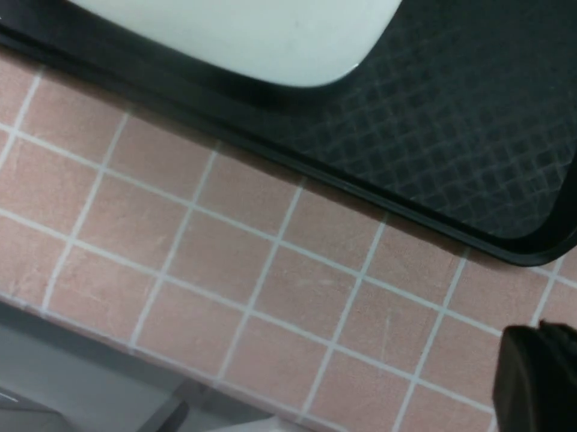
Could you estimate how far the spot at pixel (x=118, y=179) is from the camera (cm)? Format: JSON
Answer:
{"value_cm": 30.0}
how far away is the spot at pixel (x=258, y=132) from the tray near (x=453, y=119)
[cm] Format: JSON
Answer:
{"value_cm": 10.6}
Roughly how far is the spot at pixel (x=208, y=134) from the spot at pixel (x=146, y=170) in the actual scene (cm)? Format: JSON
Answer:
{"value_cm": 3.8}
